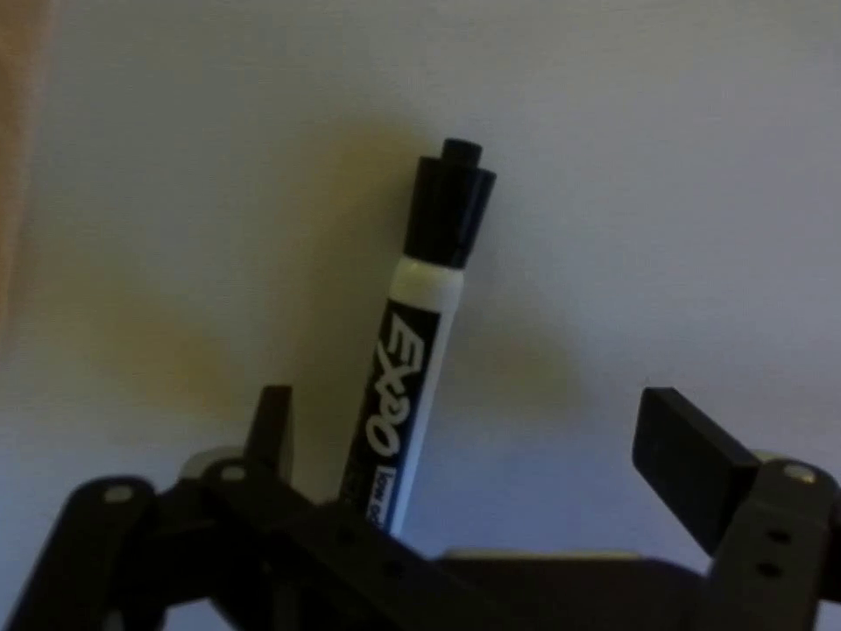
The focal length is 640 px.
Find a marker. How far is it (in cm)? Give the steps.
Position in the image: (453, 185)
Endpoints: (381, 325), (446, 342)
Span in pixels = √((446 − 381)² + (342 − 325)²) = 67 px
Physical span ≈ 1.6 cm
Depth = focal length × physical span / span in pixels = 640 × 1.6 / 67 = 15.3 cm
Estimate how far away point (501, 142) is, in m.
0.155
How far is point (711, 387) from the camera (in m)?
0.169
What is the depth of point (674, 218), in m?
0.160
